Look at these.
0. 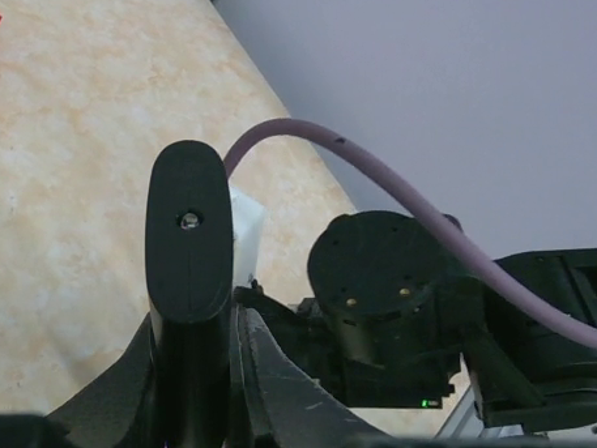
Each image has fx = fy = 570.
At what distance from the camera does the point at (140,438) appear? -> The point at (140,438) lies at roughly 8.1cm from the camera.
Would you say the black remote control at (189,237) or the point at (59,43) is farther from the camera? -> Looking at the black remote control at (189,237) and the point at (59,43), the one further back is the point at (59,43).
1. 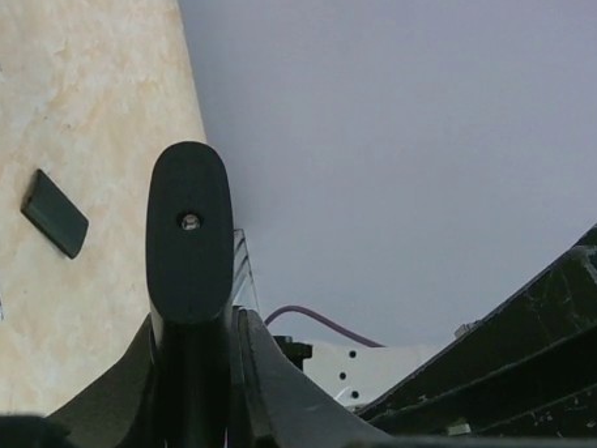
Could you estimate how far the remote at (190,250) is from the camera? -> Measured from the camera, the remote at (190,250) is 9.1cm away.
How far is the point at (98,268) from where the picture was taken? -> Seen from the camera, the point at (98,268) lies at a depth of 45.8cm.
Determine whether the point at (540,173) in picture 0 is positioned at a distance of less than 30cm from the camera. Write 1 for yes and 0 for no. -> 0
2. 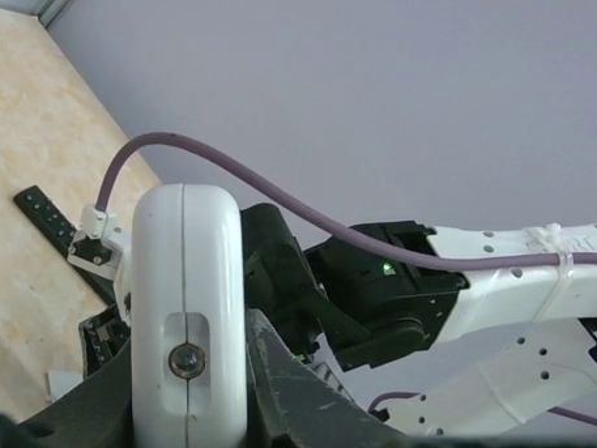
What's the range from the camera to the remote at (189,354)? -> From where the picture was taken, the remote at (189,354) is about 8.1cm away.
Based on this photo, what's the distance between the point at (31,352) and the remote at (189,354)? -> The estimated distance from the remote at (189,354) to the point at (31,352) is 42.0cm.
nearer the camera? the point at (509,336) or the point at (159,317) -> Of the point at (509,336) and the point at (159,317), the camera is closer to the point at (159,317).
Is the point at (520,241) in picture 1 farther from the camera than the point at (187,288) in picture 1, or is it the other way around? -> Seen from the camera, of the point at (520,241) in picture 1 and the point at (187,288) in picture 1 the further one is the point at (520,241) in picture 1.
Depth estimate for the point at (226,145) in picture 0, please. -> The point at (226,145) in picture 0 lies at roughly 70.1cm from the camera.
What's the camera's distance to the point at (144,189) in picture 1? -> The distance between the lens and the point at (144,189) in picture 1 is 55.9cm.
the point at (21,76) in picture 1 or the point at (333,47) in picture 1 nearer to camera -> Of the point at (21,76) in picture 1 and the point at (333,47) in picture 1, nearest the camera position is the point at (21,76) in picture 1.
